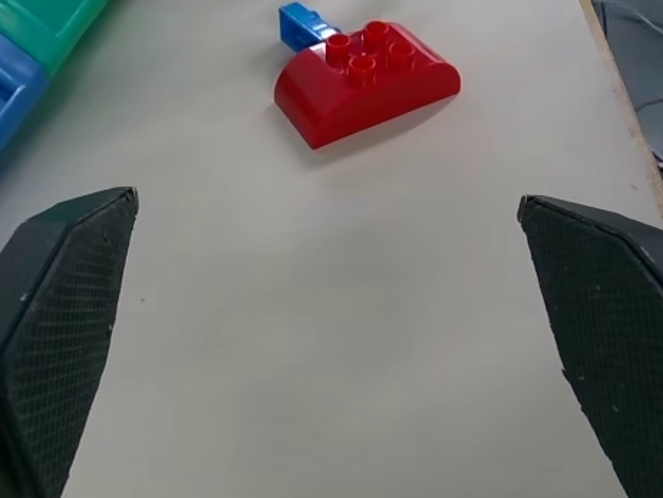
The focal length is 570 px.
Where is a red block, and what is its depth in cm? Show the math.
Position in the image: (349, 83)
Edge pixels: (281, 108), (431, 50)
Size in the image = sqrt((431 - 281)^2 + (108 - 50)^2) = 161 px
Actual size: about 6.0 cm
Depth = focal length * actual size / size in the image = 570 * 6.0 / 161 = 21.2 cm
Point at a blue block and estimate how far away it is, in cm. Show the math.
Position in the image: (304, 29)
Edge pixels: (289, 46), (315, 11)
Size in the image = sqrt((315 - 289)^2 + (46 - 11)^2) = 44 px
Actual size: about 1.8 cm
Depth = focal length * actual size / size in the image = 570 * 1.8 / 44 = 23.3 cm
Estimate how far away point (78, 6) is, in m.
0.225
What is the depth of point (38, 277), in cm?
6.5
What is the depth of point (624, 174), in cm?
18.4
